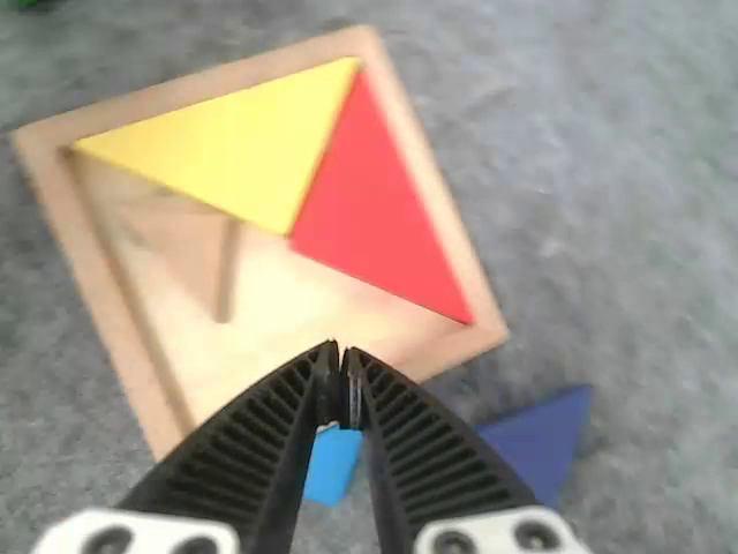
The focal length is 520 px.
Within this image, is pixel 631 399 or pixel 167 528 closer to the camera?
pixel 167 528

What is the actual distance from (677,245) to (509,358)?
0.089m

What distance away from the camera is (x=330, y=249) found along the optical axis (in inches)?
7.08

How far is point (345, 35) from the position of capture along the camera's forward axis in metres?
0.183

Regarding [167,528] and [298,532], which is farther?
[298,532]

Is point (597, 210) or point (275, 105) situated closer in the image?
point (275, 105)

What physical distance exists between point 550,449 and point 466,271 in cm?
7.1

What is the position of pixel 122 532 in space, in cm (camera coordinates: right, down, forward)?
(-3.5, 3.5, 7.1)

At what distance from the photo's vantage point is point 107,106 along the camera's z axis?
6.45 inches

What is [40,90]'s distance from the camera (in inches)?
6.56

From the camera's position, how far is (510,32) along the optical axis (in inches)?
8.18

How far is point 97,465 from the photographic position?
0.162 metres

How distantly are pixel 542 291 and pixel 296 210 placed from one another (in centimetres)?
9.8

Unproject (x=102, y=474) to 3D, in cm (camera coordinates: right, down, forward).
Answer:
(-8.7, 6.1, 16.2)

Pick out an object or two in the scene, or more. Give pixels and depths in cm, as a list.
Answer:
- tray (103, 293): 15.9 cm
- dark blue triangle (536, 444): 18.7 cm
- red triangle (376, 219): 18.2 cm
- yellow triangle (230, 144): 17.3 cm

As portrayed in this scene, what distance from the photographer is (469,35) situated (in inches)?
8.01

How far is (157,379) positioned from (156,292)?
0.028 meters

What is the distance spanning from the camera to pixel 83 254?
15.8 cm
